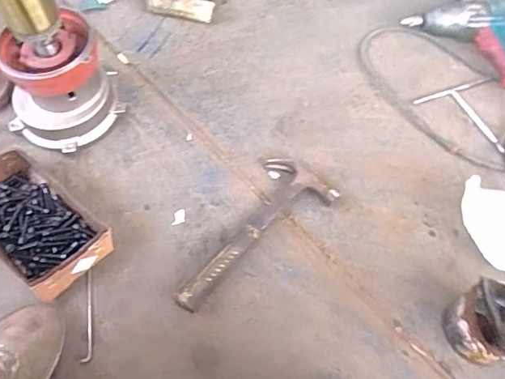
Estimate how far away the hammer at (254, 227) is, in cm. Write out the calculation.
Opposite edges: (174, 301), (325, 181)
Physical size across the line of sight ≈ 31.6 cm
Apparent size = √((325 − 174)² + (301 − 181)²) = 193 px
Focal length ≈ 450 px
Distance from the camera = focal length × physical size / apparent size = 450 × 31.6 / 193 = 73.7 cm
